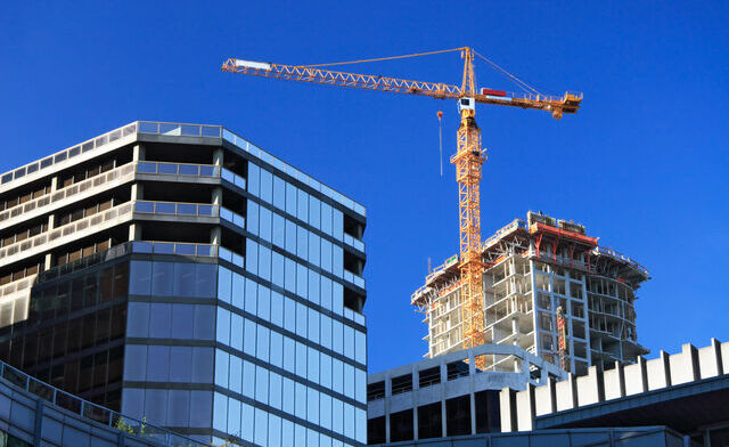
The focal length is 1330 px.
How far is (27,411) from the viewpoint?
2117 inches

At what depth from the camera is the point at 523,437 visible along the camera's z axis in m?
69.6

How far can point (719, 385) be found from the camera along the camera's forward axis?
7931 cm

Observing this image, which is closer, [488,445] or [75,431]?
[75,431]

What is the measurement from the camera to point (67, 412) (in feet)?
185

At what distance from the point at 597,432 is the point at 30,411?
96.4 ft

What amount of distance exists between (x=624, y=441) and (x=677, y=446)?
283 centimetres

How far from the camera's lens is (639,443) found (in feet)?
219

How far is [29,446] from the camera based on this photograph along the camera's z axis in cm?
5359

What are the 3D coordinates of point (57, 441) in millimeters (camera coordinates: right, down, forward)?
(-12814, 9105, 55406)

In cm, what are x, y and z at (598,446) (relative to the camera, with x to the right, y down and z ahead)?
(1194, 1136, 6769)

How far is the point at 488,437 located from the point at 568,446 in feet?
13.8

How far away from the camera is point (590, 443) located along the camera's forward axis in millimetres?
68188

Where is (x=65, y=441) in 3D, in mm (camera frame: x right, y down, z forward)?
(-12572, 9172, 55812)

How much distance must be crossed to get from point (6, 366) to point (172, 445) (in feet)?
40.8

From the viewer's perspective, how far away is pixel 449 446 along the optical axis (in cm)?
6962

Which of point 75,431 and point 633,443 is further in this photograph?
point 633,443

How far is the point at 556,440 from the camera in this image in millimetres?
68938

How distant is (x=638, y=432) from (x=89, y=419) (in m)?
27.4

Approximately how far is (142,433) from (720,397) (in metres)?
36.1

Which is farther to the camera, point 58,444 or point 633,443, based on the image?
point 633,443
